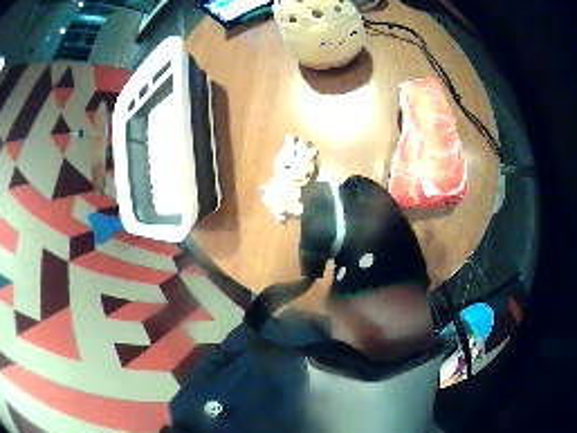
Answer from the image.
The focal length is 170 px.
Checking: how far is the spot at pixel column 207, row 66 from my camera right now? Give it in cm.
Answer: 27.9
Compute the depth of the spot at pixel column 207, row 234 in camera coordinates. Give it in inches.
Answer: 14.3
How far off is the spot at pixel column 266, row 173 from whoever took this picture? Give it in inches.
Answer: 11.3
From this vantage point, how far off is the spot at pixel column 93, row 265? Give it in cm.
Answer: 104.4
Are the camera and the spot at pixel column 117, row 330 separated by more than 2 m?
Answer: Nope.
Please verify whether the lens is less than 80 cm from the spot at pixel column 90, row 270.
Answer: Nope.
